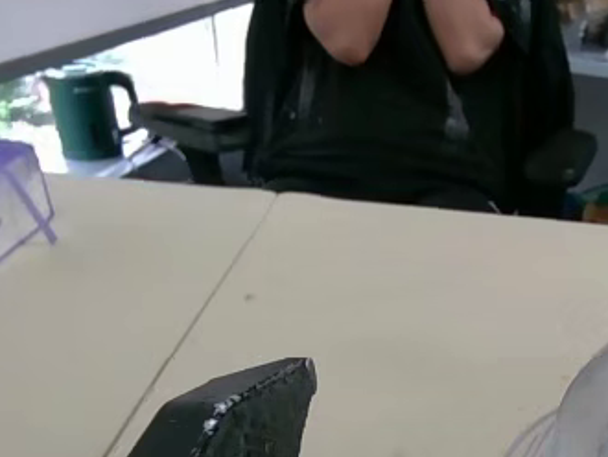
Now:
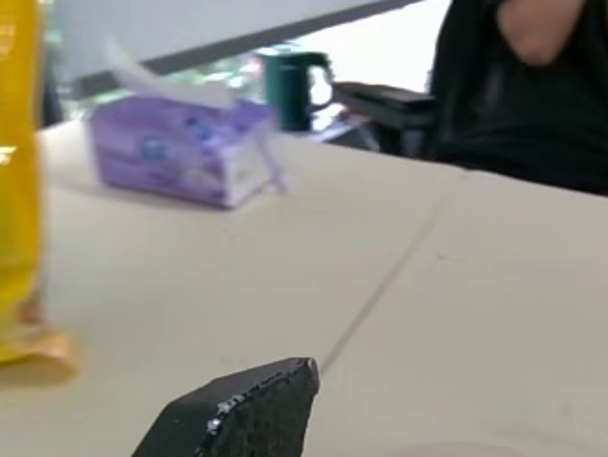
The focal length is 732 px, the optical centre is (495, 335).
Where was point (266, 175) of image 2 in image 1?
[30, 223]
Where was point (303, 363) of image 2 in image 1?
on the gripper
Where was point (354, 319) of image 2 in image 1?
[144, 386]
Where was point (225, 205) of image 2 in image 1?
out of view
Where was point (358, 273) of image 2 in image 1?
[149, 328]
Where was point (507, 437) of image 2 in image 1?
out of view
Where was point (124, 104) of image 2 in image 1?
out of view
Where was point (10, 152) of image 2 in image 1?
out of view
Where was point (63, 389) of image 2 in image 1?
out of view
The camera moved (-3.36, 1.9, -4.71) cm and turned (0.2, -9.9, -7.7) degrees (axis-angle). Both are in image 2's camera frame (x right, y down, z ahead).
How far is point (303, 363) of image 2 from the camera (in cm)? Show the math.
In image 1: it moves with the camera, so can't triangulate
Depth by eye ≈ 9.4 cm
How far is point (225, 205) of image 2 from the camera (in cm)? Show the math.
In image 1: out of view, so can't triangulate
Depth by eye ≈ 58.5 cm
